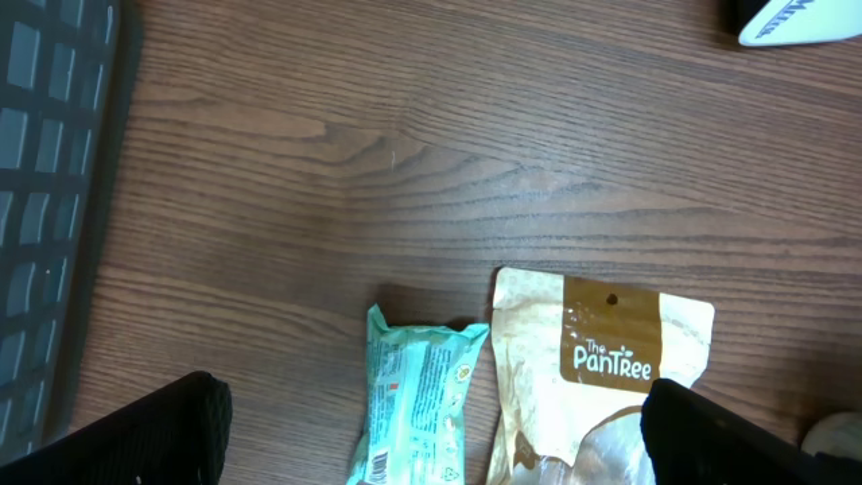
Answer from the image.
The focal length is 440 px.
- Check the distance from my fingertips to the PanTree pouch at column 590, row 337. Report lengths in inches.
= 8.1
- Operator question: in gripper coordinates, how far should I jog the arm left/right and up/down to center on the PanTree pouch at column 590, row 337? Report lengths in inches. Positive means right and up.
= [3.9, -4.0]
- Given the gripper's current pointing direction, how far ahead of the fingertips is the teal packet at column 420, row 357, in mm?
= 138
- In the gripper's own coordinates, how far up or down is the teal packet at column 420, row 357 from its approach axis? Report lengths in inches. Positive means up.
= -4.2
